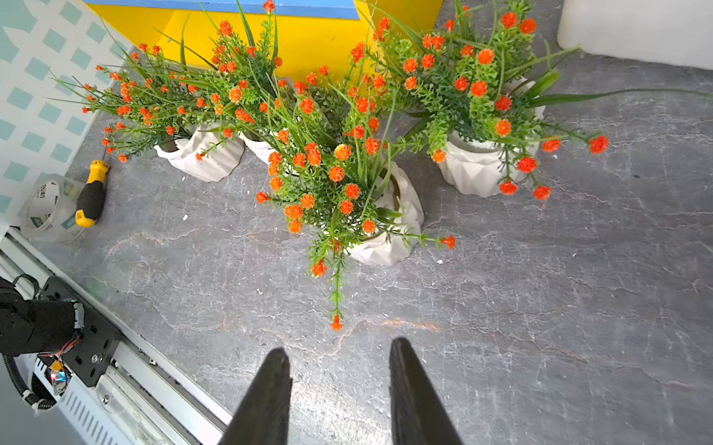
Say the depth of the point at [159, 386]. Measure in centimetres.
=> 40.1
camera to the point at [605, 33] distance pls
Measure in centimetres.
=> 29.4
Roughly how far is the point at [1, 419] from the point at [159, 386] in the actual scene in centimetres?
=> 29.8
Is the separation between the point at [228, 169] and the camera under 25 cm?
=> no
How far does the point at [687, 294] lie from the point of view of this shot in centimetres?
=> 27.3
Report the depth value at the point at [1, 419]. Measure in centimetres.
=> 46.9
